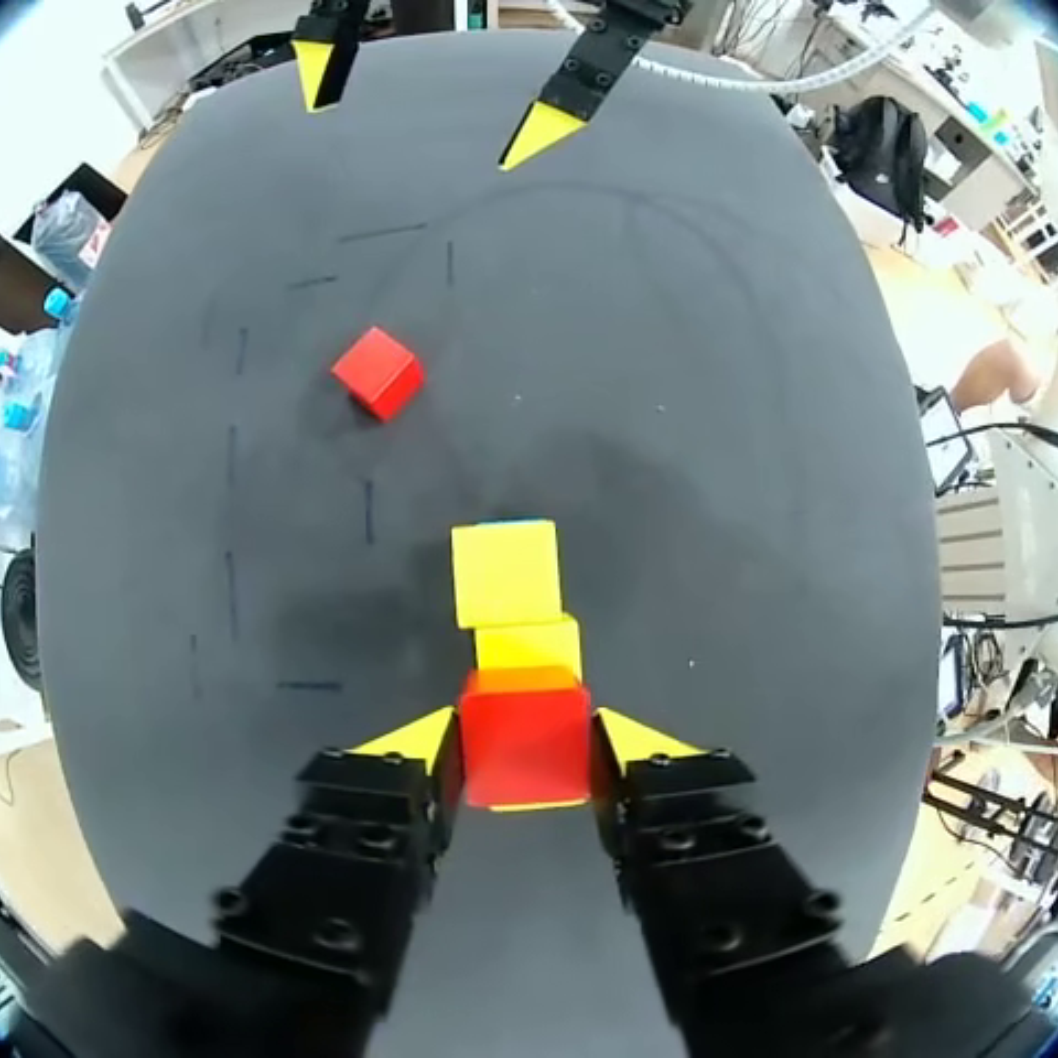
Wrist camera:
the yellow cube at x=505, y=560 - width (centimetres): 3.0
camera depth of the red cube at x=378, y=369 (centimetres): 20.0
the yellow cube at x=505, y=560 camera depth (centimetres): 13.5
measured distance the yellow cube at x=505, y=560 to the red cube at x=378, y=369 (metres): 0.125
